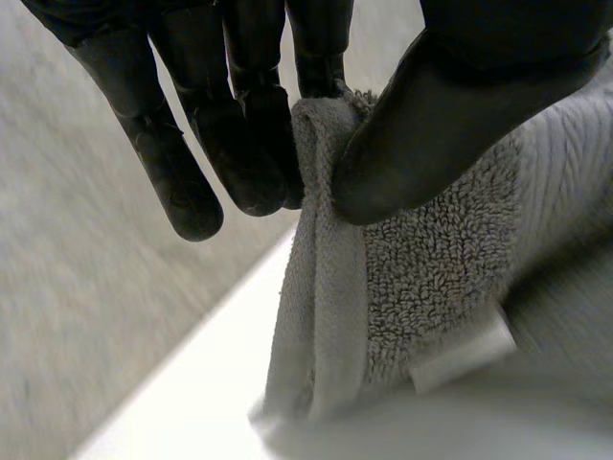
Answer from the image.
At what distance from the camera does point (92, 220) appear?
The depth is 51.4 cm.
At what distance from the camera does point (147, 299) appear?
The depth is 53.3 cm.
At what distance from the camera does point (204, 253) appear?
The depth is 58.6 cm.
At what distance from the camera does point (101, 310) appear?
The depth is 50.1 cm.
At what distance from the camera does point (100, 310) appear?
The depth is 50.0 cm.
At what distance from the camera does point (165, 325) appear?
The depth is 53.9 cm.
